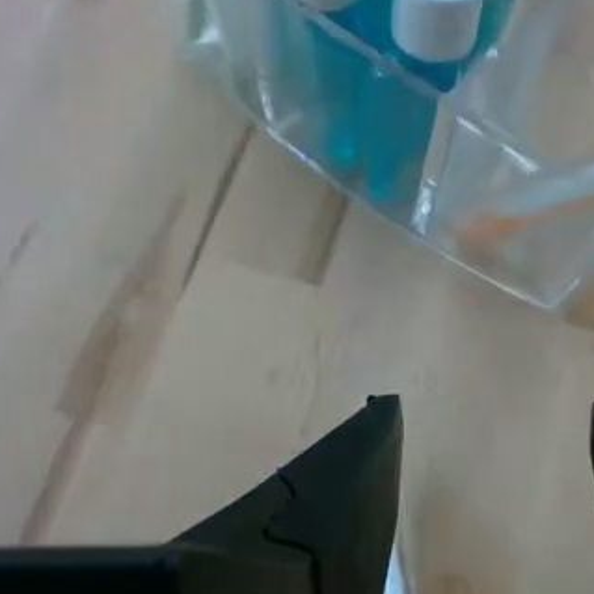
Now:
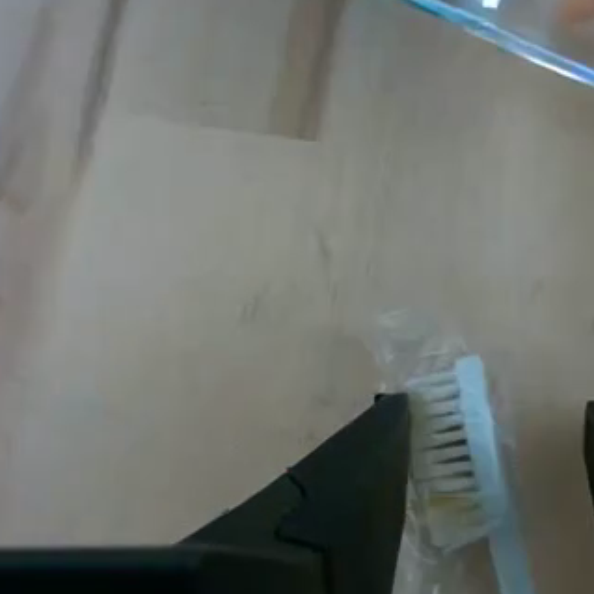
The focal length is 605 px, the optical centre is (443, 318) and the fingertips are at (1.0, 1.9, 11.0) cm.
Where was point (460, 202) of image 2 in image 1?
[396, 333]
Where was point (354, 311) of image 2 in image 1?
[328, 385]
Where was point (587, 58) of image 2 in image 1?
[478, 263]
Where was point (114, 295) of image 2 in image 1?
[194, 357]
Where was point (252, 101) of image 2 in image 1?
[287, 259]
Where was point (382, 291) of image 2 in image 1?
[344, 376]
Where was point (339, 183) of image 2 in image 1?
[329, 314]
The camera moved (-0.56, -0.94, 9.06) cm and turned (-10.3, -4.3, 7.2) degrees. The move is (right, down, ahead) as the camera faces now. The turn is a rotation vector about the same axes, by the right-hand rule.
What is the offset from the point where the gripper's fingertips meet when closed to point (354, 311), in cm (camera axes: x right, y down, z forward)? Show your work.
Same point in image 1: (328, 385)
Lens distortion: small
Corrected for the turn = (328, 385) rotated by (10.3, 4.3, -7.2) degrees = (377, 287)
Shift in y = 287 - 311 = -24 px
Pixels from centre = 287 - 318 = -31 px
Depth = (focal length * move down - pixels from centre * move ahead) / shift = (605 * (-0.94) - (-31) * 9.06) / (-24) = (-568.7 - (-280.86)) / (-24) = -287.84 / (-24) = 12.0 cm
Right of the camera = (x - centre x) * depth / focal length = (354 - 443) * 12.0 / 605 = -1.8 cm
Down from the camera = (y - centre y) * depth / focal length = (311 - 318) * 12.0 / 605 = -0.1 cm
From the fingertips = (right, down, depth) - fingertips = (-1.8, -0.1, 12.0) - (1.0, 1.9, 11.0) = (-2.8, -2.0, 1.0) cm
Would closing now pinch that exact spot? no
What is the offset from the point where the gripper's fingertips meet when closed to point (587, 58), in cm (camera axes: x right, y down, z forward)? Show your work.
Same point in image 1: (478, 263)
Lens distortion: small
Corrected for the turn = (478, 263) rotated by (10.3, 4.3, -7.2) degrees = (511, 143)
Shift in y = 143 - 58 = 85 px
Pixels from centre = 143 - 318 = -175 px
Depth = (focal length * move down - pixels from centre * move ahead) / shift = (605 * (-0.94) - (-175) * 9.06) / 85 = (-568.7 - (-1585.5)) / 85 = 1016.8 / 85 = 12.0 cm
Right of the camera = (x - centre x) * depth / focal length = (587 - 443) * 12.0 / 605 = 2.9 cm
Down from the camera = (y - centre y) * depth / focal length = (58 - 318) * 12.0 / 605 = -5.2 cm
From the fingertips = (right, down, depth) - fingertips = (2.9, -5.2, 12.0) - (1.0, 1.9, 11.0) = (1.9, -7.1, 1.0) cm
Would closing now pinch that exact spot? no
